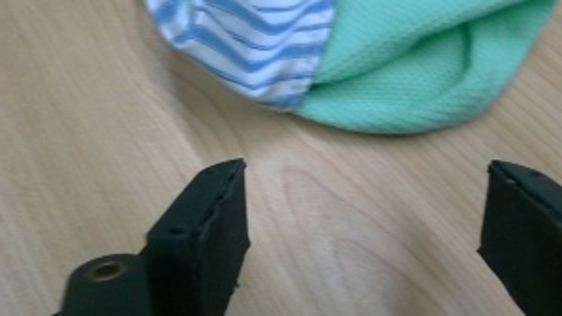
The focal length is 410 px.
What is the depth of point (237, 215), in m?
0.089
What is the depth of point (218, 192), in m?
0.080
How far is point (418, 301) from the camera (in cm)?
12.2
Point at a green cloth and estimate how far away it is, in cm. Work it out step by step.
Position in the image: (446, 2)
Opposite edges: (337, 12), (521, 59)
Span in pixels = √((521 − 337)² + (59 − 12)²) = 190 px
Actual span ≈ 7.3 cm
Distance = focal length × actual span ÷ span in pixels = 410 × 7.3 ÷ 190 = 15.8 cm
